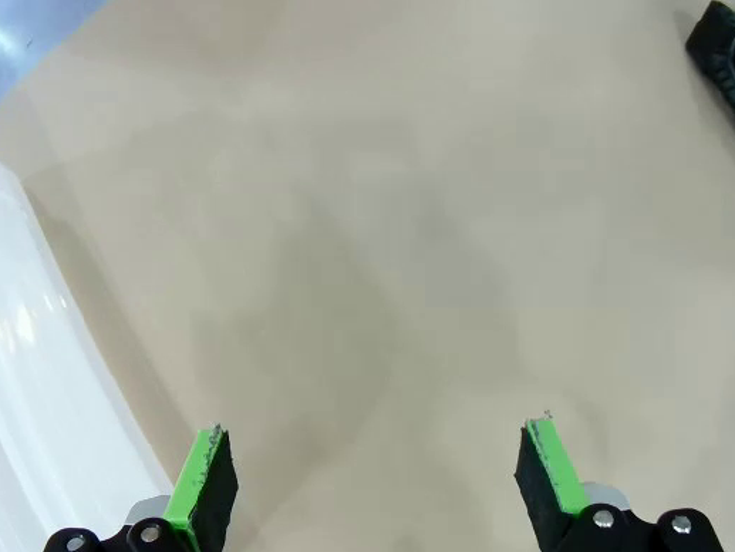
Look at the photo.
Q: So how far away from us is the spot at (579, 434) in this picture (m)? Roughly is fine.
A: 0.23m
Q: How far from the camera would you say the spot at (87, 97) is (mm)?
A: 295mm
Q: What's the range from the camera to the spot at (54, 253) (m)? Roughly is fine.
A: 0.28m
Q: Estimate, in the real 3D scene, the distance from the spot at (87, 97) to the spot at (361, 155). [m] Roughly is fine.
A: 0.20m
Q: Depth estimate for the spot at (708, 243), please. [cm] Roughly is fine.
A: 23cm
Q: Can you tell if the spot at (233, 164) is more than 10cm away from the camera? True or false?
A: True
